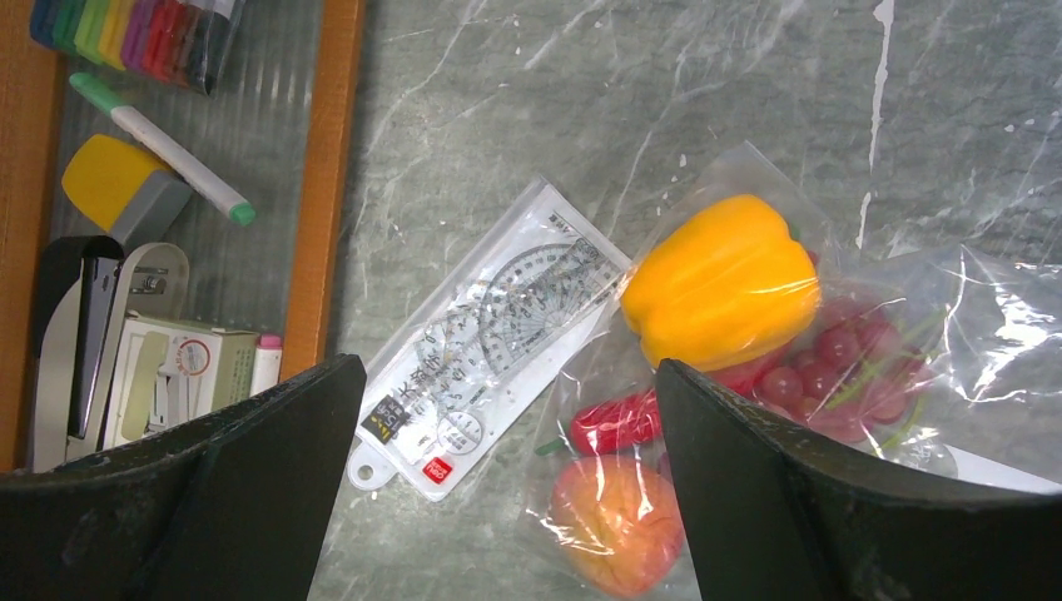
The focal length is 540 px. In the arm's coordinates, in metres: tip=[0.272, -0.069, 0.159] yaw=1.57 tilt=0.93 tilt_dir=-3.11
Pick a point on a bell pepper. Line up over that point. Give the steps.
Bell pepper: pixel (720, 294)
Going straight down, the gripper lands at: (530, 346)
Error right in the picture ≈ 0.082 m
Error up in the picture ≈ 0.025 m
Picture right, in the arm's axes = (cos(yaw), sin(yaw)) = (cos(1.57), sin(1.57)) = (0.001, 1.000)
Picture up, in the arm's axes = (-sin(yaw), cos(yaw)) = (-1.000, 0.001)
Move = error right × picture right + error up × picture up = 0.082 × (0.001, 1.000) + 0.025 × (-1.000, 0.001) = (-0.025, 0.082) m
Target = tip + move = (0.272, -0.069) + (-0.025, 0.082) = (0.247, 0.013) m
Distance to move = √((-0.025)² + 0.082²) = 0.086 m
Lined up before the move (within 0.02 m)? 0.086 ≥ 0.02, so no
